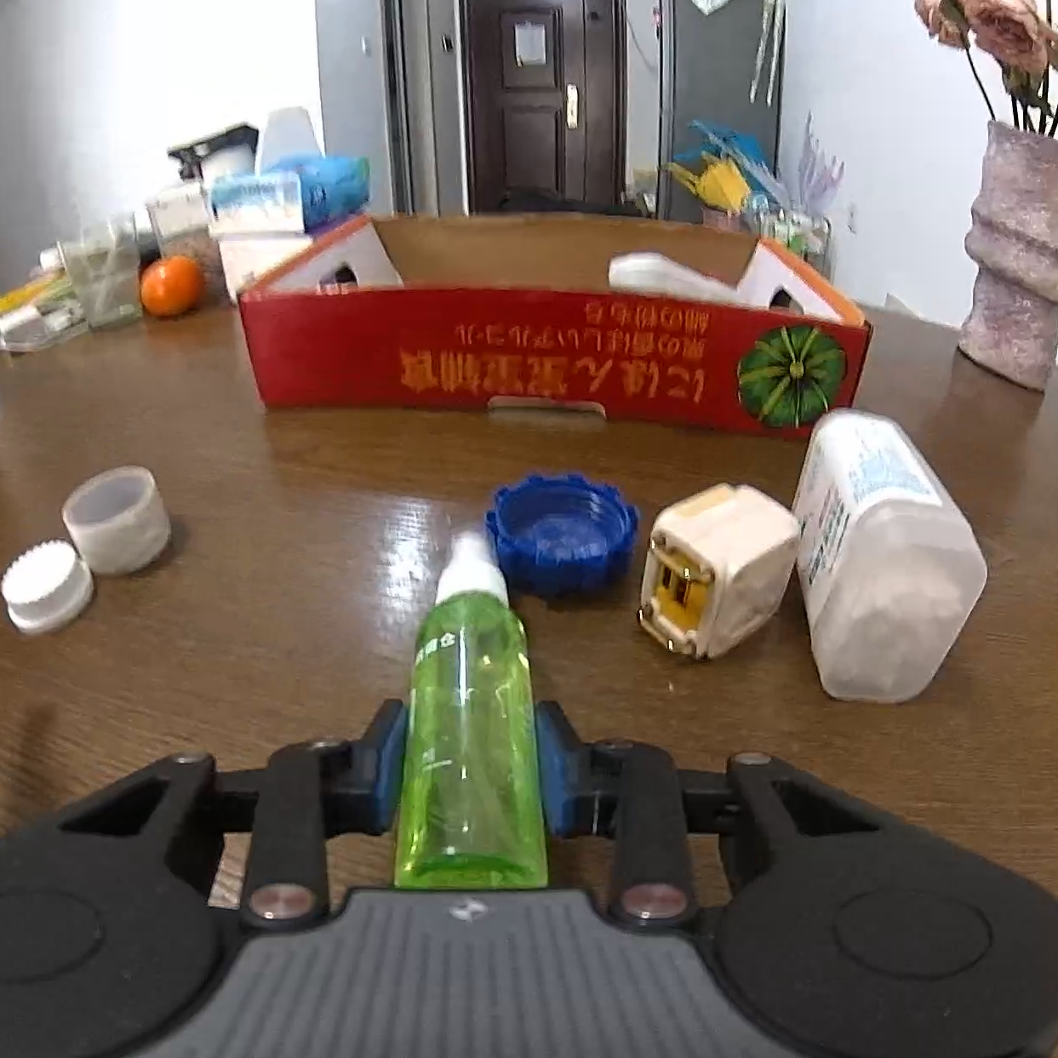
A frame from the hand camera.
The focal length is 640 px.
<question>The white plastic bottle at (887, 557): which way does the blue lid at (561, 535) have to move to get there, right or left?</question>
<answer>right</answer>
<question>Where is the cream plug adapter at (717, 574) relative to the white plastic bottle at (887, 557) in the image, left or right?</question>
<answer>left</answer>
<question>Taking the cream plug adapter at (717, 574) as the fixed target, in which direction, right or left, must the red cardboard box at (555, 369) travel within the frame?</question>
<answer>right</answer>
